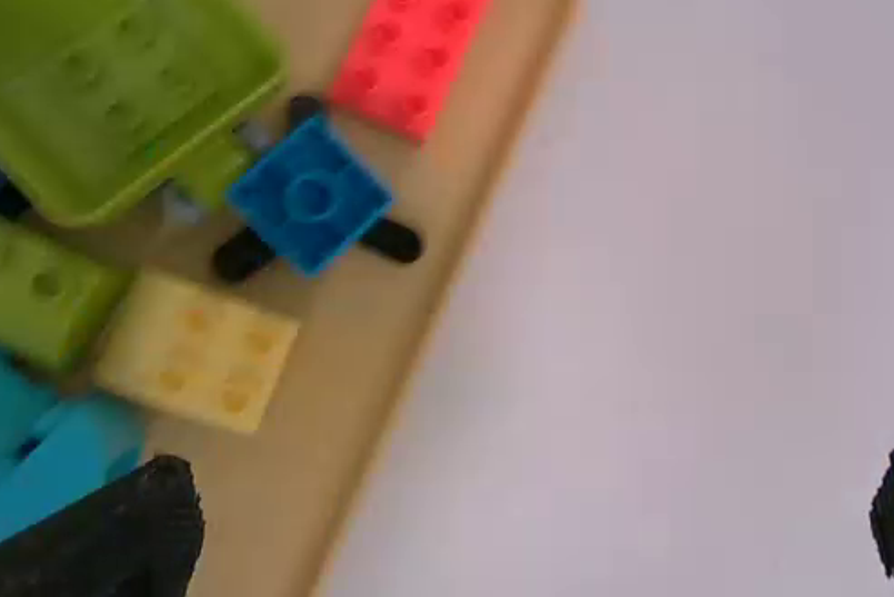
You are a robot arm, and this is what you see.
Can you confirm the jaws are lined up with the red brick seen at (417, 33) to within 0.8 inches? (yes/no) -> no
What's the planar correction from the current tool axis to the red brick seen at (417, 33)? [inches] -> left: 1.5 inches, then up: 1.3 inches
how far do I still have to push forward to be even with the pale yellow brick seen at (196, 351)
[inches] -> 3.2 inches
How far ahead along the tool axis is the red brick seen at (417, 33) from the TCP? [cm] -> 14.9 centimeters
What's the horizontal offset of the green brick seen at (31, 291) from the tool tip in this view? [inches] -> left: 4.8 inches
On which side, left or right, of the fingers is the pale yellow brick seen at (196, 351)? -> left
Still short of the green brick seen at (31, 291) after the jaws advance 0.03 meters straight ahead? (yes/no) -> yes
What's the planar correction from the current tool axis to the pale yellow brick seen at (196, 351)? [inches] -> left: 3.5 inches, then down: 1.4 inches
